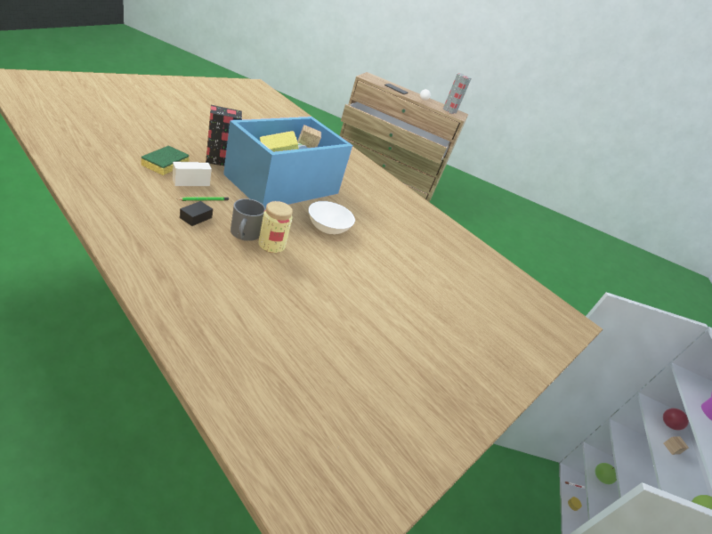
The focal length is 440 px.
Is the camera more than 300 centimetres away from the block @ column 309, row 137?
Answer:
No
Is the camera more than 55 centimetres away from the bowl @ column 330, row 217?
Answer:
Yes
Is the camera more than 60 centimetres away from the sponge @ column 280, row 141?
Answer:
Yes
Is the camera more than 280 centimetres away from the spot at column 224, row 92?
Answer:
No
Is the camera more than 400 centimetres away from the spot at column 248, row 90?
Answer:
No
